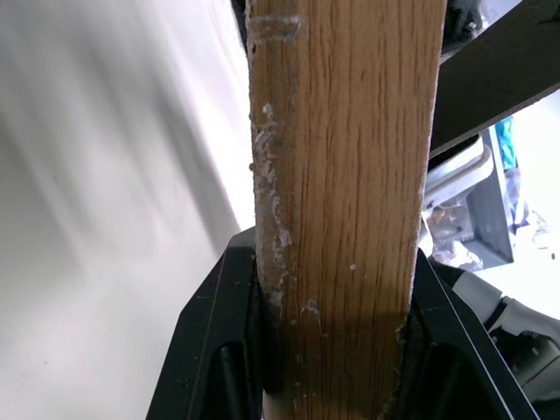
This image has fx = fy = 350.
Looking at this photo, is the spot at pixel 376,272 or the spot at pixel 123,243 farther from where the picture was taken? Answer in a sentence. Comparing how far the spot at pixel 376,272 and the spot at pixel 123,243 are from the camera, the farther is the spot at pixel 123,243.
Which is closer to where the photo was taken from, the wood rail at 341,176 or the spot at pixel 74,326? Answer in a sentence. Looking at the wood rail at 341,176 and the spot at pixel 74,326, the camera sits closer to the wood rail at 341,176.
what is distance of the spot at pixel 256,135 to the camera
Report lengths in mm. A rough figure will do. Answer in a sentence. The estimated depth of the spot at pixel 256,135 from the camera is 58mm.
